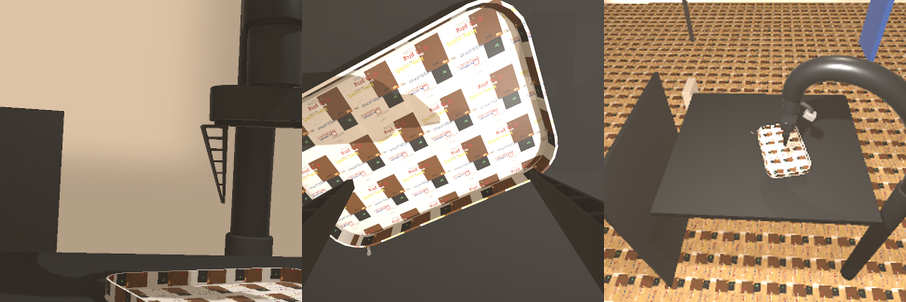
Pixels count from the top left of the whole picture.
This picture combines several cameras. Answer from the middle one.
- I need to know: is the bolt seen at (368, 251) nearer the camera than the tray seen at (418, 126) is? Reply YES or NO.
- NO
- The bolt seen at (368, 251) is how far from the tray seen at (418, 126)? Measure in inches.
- 7.5 inches
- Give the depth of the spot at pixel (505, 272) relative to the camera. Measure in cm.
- 32.9 centimetres
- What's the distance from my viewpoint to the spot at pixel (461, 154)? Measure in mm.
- 239 millimetres
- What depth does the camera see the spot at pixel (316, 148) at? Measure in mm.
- 219 millimetres
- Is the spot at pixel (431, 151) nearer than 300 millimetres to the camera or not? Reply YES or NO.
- YES
